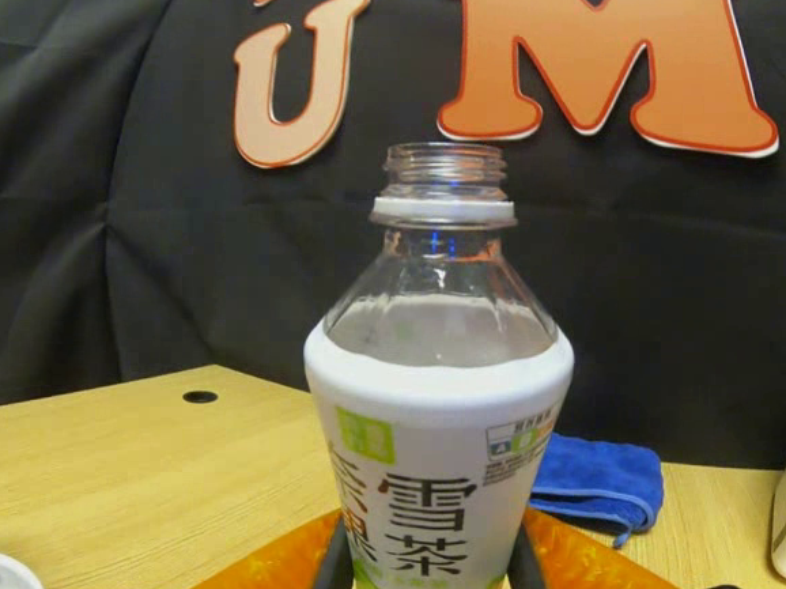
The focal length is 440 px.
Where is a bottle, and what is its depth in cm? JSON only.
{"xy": [437, 344], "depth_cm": 8.0}
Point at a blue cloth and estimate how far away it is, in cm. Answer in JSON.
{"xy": [600, 476], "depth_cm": 34.9}
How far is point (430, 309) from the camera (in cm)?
8.4
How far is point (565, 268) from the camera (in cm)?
41.6
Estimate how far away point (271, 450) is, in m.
0.430
